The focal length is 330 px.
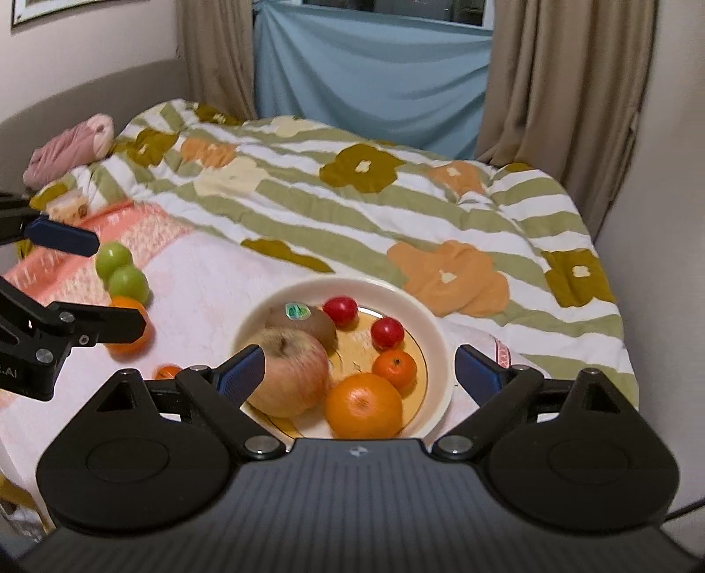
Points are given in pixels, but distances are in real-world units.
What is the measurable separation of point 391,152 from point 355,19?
2.503 ft

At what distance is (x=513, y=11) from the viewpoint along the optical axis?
2.469 feet

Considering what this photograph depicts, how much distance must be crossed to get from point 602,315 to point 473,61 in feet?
3.70

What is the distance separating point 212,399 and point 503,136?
3.997ft

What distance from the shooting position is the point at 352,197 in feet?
2.88

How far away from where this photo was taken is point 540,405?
0.262 ft

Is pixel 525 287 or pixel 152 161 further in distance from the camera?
pixel 152 161

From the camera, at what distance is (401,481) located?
0.156ft

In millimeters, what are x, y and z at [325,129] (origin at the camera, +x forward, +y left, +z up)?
(1148, 120, 535)

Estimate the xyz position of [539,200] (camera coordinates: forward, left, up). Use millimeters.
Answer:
(891, -566, 223)

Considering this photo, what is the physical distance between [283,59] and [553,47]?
1.23 metres

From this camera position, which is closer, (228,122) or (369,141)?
(369,141)

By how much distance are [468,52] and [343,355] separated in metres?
1.36

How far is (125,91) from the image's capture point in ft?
3.36

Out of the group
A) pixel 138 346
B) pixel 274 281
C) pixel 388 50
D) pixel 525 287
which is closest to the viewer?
pixel 138 346

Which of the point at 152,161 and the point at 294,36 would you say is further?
the point at 294,36

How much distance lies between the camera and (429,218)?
31.32 inches

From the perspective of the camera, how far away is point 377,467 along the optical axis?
5.1 cm

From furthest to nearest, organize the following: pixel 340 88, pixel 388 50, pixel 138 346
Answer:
pixel 340 88
pixel 388 50
pixel 138 346

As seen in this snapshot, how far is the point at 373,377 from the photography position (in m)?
0.24

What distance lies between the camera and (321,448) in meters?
0.06

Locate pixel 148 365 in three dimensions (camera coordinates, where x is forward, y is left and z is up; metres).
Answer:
(0.273, 0.211, -0.093)

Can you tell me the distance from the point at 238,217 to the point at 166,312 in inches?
21.55
